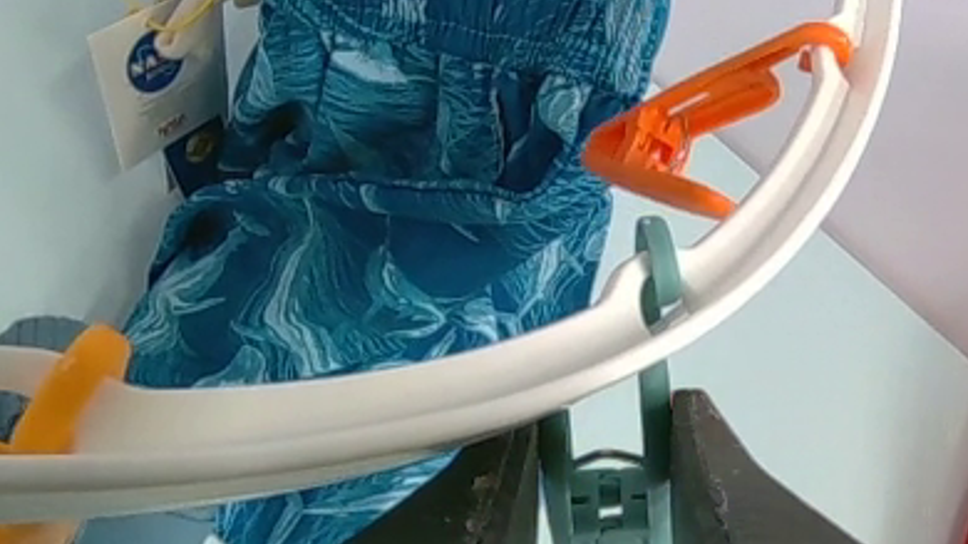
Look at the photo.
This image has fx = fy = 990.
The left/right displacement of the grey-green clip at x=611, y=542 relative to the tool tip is 0.5 cm right.
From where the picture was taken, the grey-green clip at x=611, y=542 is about 15.1 cm away.
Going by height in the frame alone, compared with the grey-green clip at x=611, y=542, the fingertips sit higher.
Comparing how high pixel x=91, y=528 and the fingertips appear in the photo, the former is lower.
